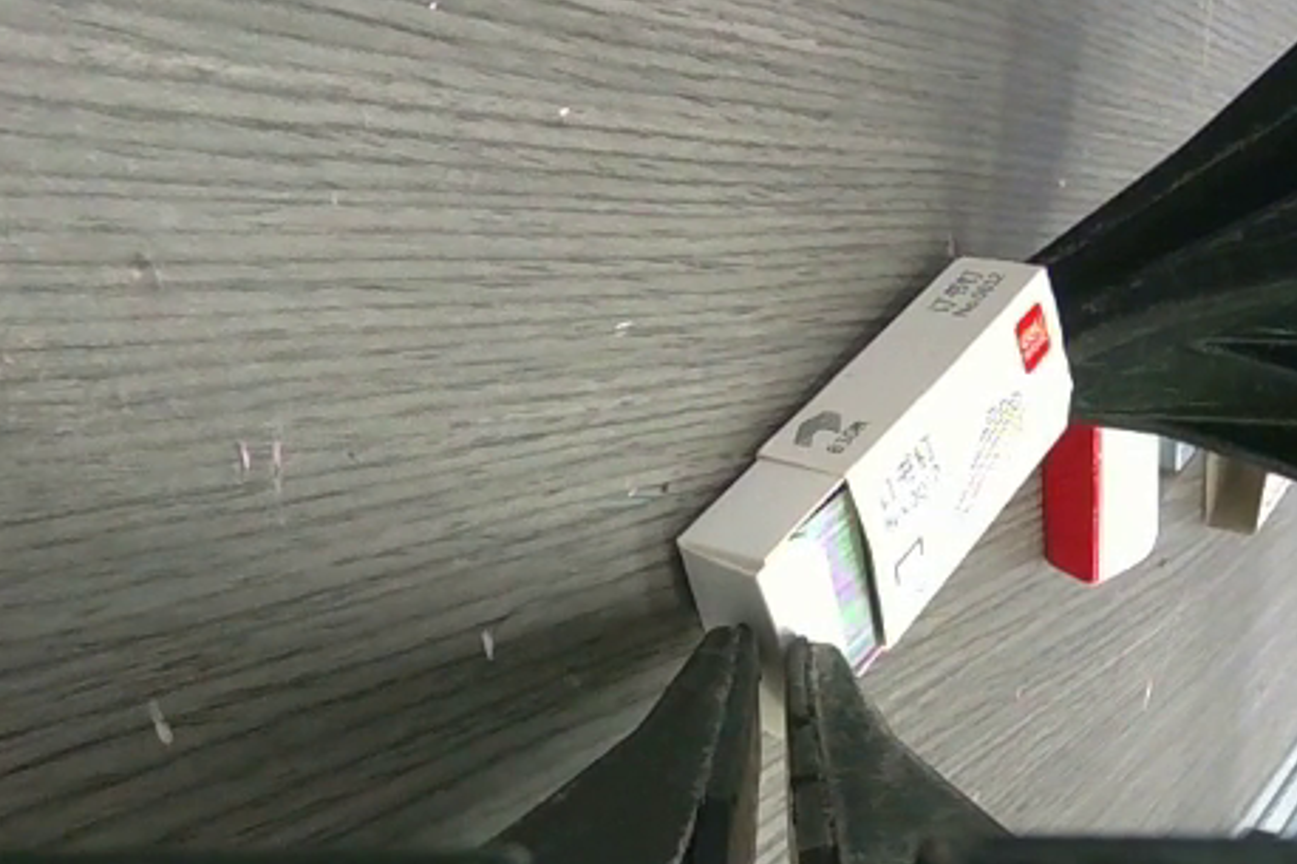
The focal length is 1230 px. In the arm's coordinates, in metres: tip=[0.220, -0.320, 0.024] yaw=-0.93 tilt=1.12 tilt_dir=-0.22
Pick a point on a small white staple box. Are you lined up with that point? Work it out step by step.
Small white staple box: at (833, 536)
Going straight down, the gripper lands at: (693, 648)
Gap right in the picture ≈ 0.008 m
Gap up in the picture ≈ 0.015 m
Picture right, in the arm's axes = (cos(yaw), sin(yaw)) = (cos(-0.93), sin(-0.93)) = (0.598, -0.802)
Picture up, in the arm's axes = (-sin(yaw), cos(yaw)) = (0.802, 0.598)
Move = gap right × picture right + gap up × picture up = 0.008 × (0.598, -0.802) + 0.015 × (0.802, 0.598) = (0.017, 0.003) m
Target = tip + move = (0.220, -0.320) + (0.017, 0.003) = (0.237, -0.317) m
Length of the move = √(0.017² + 0.003²) = 0.017 m
Lined up (within 0.02 m)? 0.017 < 0.02, so yes
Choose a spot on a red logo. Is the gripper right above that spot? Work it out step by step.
Red logo: at (1032, 338)
Going straight down, the gripper lands at: (693, 648)
Gap right in the picture ≈ 0.054 m
Gap up in the picture ≈ 0.036 m
Picture right, in the arm's axes = (cos(yaw), sin(yaw)) = (cos(-0.93), sin(-0.93)) = (0.598, -0.802)
Picture up, in the arm's axes = (-sin(yaw), cos(yaw)) = (0.802, 0.598)
Move = gap right × picture right + gap up × picture up = 0.054 × (0.598, -0.802) + 0.036 × (0.802, 0.598) = (0.061, -0.022) m
Target = tip + move = (0.220, -0.320) + (0.061, -0.022) = (0.281, -0.342) m
Length of the move = √(0.061² + (-0.022)²) = 0.065 m
Lined up (within 0.02 m)? 0.065 ≥ 0.02, so no
